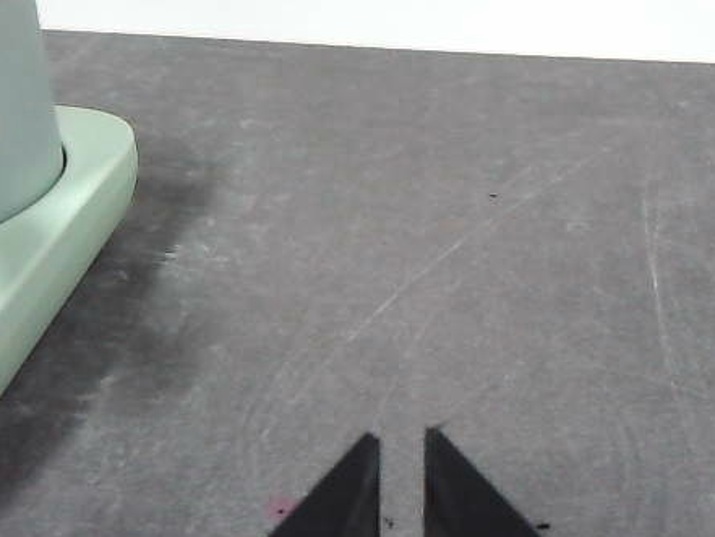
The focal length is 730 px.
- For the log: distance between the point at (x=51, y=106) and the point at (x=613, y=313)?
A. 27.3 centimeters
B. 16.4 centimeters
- A. 27.3 centimeters
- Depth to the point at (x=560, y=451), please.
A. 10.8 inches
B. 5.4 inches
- A. 10.8 inches
